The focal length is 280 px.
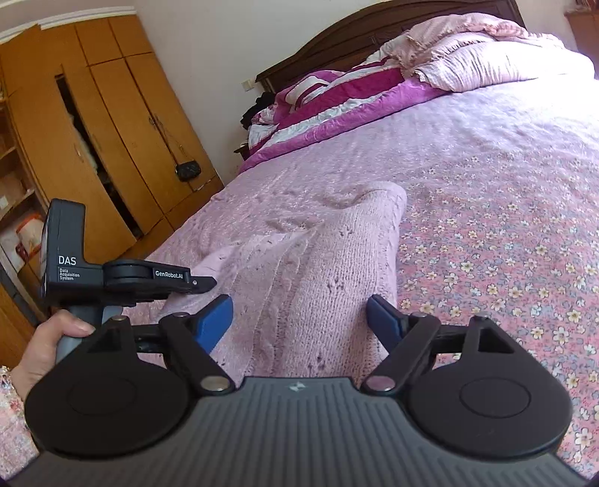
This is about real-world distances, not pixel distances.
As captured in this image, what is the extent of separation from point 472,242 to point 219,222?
60.9 cm

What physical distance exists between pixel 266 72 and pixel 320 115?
854 mm

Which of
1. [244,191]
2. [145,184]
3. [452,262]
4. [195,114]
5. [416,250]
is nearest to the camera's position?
[452,262]

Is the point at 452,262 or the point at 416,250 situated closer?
the point at 452,262

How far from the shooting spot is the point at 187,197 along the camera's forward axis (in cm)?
237.1

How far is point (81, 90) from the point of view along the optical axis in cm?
143.9

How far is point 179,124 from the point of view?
238.5cm

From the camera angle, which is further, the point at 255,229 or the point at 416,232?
the point at 255,229

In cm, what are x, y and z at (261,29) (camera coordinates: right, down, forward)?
(-29.8, -164.2, 179.5)

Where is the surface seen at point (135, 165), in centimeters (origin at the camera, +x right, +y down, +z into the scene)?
(-131.7, -55.7, 194.4)

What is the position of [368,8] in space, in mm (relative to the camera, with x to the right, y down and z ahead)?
(482, -1555, 1421)

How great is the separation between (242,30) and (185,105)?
97.5cm

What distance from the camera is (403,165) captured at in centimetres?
45.8

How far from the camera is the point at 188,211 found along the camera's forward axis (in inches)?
93.20

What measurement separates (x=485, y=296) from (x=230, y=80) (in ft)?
8.281

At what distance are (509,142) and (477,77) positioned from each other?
73.0 cm

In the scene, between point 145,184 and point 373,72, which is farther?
point 145,184

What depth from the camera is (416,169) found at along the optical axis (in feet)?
1.313

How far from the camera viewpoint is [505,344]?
6.3 cm

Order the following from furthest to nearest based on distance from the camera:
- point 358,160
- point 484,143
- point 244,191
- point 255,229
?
point 244,191, point 358,160, point 255,229, point 484,143

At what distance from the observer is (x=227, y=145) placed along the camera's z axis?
99.64 inches

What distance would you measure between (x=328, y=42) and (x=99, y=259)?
2215 mm

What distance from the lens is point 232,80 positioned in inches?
84.04
